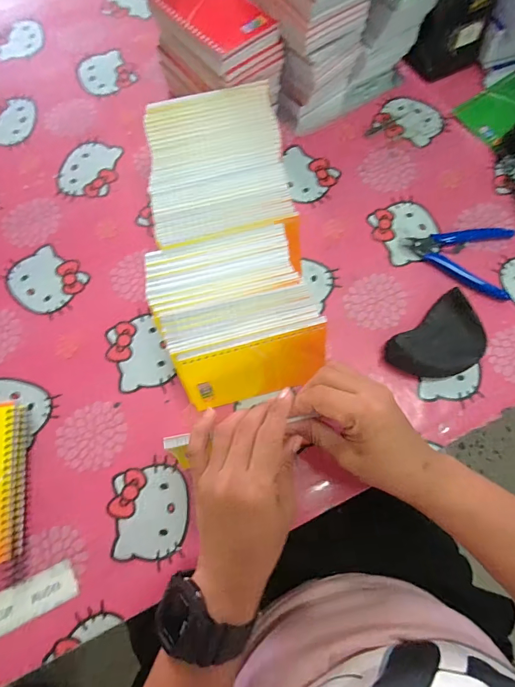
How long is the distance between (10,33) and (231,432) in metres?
0.668

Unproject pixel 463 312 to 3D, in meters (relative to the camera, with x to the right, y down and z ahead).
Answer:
(0.209, -0.032, 0.393)

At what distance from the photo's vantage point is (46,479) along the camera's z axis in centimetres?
36.4

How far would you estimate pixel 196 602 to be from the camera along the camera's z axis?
0.252 meters

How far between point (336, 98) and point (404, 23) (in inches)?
4.23

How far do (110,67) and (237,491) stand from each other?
581mm

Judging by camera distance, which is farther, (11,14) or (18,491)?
(11,14)

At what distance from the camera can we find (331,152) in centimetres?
47.9

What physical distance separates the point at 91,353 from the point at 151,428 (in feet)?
0.338

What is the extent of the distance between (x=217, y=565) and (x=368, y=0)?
0.542 metres

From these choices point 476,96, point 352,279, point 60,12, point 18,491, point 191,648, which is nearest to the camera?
point 191,648

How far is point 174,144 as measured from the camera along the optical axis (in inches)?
15.28

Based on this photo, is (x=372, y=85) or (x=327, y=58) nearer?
(x=327, y=58)

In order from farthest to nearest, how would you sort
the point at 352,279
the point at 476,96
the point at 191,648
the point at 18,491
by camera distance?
the point at 476,96, the point at 352,279, the point at 18,491, the point at 191,648

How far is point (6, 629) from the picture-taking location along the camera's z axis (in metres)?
0.326

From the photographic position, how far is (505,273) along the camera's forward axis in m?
0.426

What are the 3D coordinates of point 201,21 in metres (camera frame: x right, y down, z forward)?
(-0.059, -0.336, 0.404)

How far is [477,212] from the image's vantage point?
1.474 feet

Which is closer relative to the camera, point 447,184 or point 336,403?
point 336,403

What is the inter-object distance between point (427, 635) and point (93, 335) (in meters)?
0.395

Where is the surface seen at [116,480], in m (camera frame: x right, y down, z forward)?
(-0.132, 0.129, 0.362)

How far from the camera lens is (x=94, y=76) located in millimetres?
525

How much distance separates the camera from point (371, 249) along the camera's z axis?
437 millimetres
